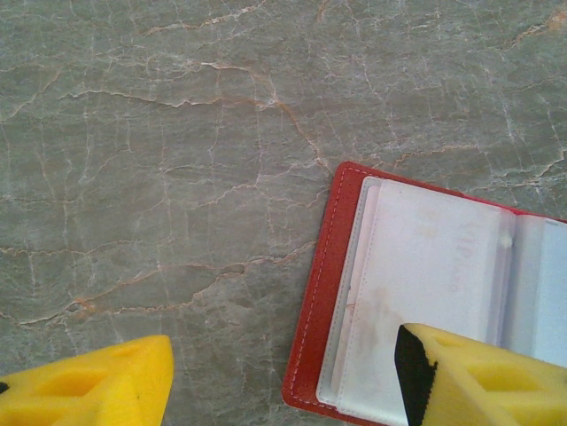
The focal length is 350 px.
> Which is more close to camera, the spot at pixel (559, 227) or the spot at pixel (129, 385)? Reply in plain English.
the spot at pixel (129, 385)
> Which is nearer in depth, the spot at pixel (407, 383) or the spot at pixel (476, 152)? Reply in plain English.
The spot at pixel (407, 383), I think.
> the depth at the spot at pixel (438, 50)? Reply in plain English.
The depth is 0.175 metres.
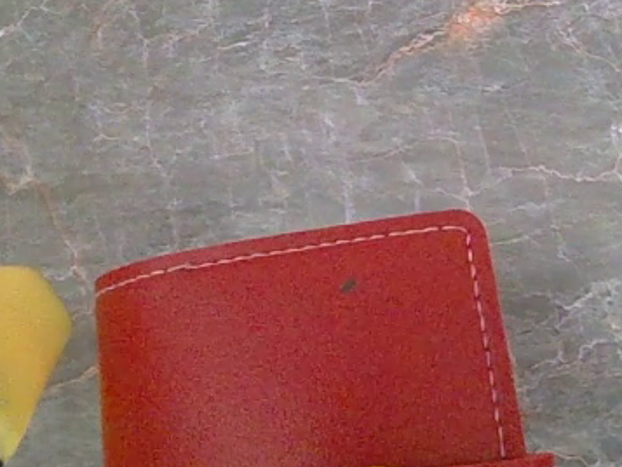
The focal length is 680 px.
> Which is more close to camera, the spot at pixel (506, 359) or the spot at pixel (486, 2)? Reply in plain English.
the spot at pixel (506, 359)
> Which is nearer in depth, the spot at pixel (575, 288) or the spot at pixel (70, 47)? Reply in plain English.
The spot at pixel (575, 288), I think.
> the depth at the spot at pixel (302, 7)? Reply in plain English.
The depth is 0.211 metres.
